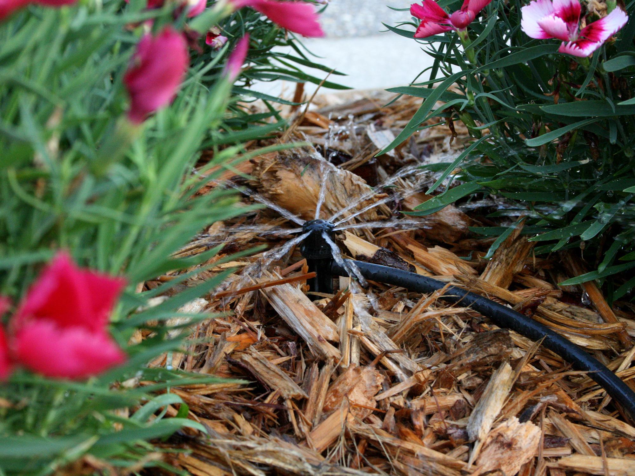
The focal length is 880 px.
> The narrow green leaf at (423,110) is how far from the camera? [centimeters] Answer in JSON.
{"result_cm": 48.1}
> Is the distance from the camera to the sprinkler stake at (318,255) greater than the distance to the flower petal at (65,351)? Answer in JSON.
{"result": true}
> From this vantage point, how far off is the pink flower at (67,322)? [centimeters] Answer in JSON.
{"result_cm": 26.6}
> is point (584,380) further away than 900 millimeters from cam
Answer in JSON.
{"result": false}
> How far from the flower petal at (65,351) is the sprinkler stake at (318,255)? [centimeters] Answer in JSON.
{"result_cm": 23.9}
